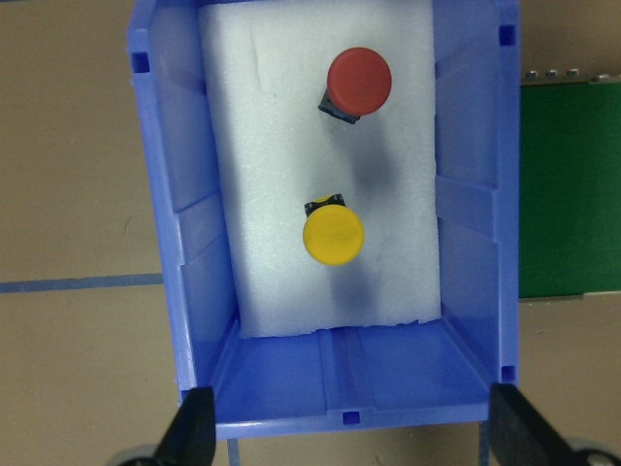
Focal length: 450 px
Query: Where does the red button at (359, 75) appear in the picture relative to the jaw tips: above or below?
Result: Above.
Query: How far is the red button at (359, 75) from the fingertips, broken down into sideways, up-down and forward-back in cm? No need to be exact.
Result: 1 cm to the right / 14 cm up / 12 cm forward.
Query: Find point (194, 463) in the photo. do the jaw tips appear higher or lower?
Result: Higher.
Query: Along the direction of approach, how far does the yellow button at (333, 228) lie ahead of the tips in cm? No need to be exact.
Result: Approximately 12 cm.
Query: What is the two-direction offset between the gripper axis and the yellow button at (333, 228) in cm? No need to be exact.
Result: 0 cm to the left / 5 cm up.
